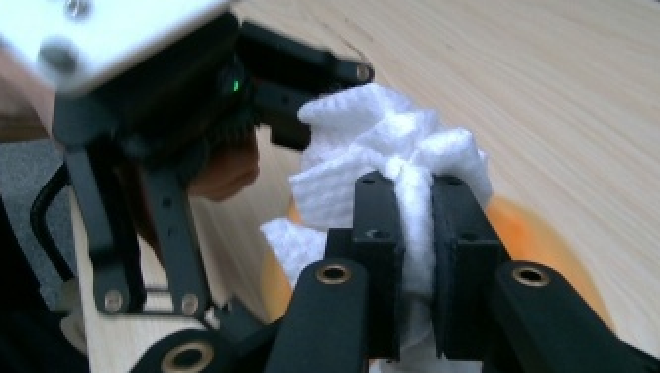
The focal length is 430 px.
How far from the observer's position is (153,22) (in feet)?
0.325

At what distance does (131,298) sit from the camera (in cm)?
13.6

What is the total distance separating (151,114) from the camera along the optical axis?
0.132 m

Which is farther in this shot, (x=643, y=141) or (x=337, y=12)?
(x=337, y=12)

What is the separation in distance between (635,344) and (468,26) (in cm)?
33.4

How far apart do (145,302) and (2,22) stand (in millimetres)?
94

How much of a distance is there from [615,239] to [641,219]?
0.027 meters

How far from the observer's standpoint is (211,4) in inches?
4.01

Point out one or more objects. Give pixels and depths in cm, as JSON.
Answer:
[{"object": "bunched white tissue", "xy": [389, 147], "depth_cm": 10.9}]

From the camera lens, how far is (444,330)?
0.077m

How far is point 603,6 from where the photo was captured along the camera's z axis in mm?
441

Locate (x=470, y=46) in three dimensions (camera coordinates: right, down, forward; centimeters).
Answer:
(13.7, -13.6, 40.5)

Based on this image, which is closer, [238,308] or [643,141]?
[238,308]

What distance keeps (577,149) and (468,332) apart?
10.87 inches

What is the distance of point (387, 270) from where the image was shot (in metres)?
0.075

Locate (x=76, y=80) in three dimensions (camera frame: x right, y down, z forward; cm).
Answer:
(-5.4, -2.3, 9.6)

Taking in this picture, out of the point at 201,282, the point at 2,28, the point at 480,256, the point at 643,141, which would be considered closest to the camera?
the point at 480,256

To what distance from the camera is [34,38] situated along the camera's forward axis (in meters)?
0.095
